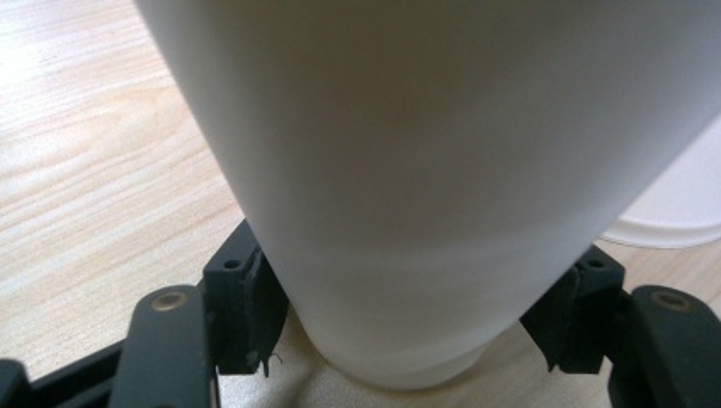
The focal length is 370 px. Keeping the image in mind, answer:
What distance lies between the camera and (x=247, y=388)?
9.8 cm

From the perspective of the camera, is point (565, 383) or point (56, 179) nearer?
point (565, 383)

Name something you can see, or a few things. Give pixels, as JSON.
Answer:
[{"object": "cup", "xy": [408, 211]}]

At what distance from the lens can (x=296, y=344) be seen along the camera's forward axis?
9.9cm

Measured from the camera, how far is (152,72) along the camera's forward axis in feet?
0.53

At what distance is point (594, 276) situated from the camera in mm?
66

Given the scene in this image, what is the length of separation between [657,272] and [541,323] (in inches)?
2.66

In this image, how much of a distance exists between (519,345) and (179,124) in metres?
0.14

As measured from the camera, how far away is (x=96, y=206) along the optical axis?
126 millimetres

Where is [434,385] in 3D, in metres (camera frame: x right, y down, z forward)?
(0.017, 0.042, 0.085)

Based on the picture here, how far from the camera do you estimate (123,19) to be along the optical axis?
180 millimetres

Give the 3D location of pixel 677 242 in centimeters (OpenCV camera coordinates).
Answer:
(10.3, 1.2, 11.8)

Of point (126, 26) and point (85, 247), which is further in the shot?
point (126, 26)

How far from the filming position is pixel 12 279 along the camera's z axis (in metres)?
0.11

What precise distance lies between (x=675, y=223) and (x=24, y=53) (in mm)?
266

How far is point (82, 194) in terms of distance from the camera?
128 mm

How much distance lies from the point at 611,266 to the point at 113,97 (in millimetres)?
181
